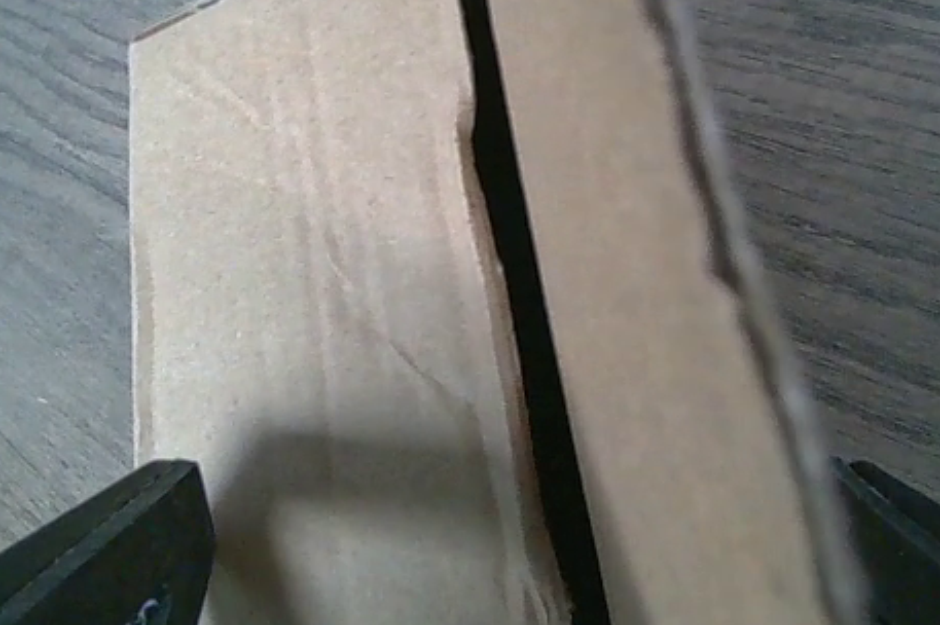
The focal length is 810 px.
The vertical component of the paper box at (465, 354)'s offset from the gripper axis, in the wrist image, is 1.9 cm up.
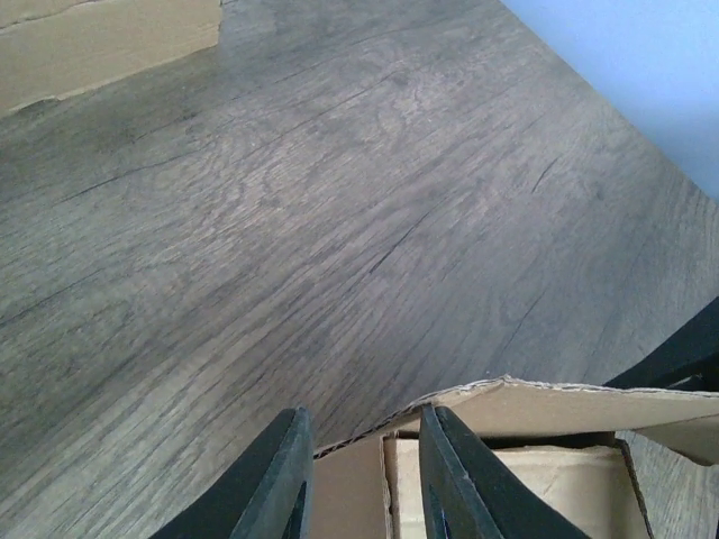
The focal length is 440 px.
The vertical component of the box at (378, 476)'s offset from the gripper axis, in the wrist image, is 4.1 cm down.
